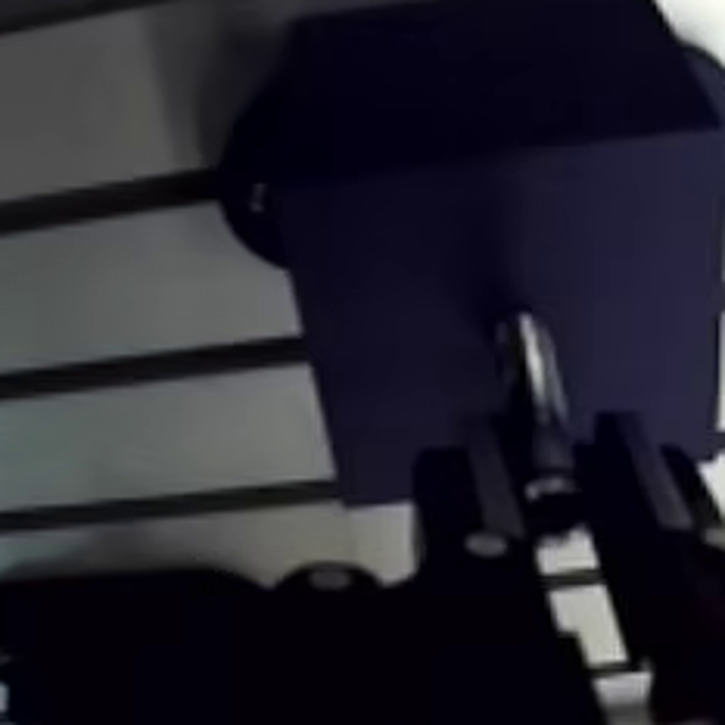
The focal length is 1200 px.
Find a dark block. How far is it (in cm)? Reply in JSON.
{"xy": [496, 144], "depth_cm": 18.9}
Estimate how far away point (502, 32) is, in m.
0.223
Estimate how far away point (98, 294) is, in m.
0.289
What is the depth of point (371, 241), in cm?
19.6
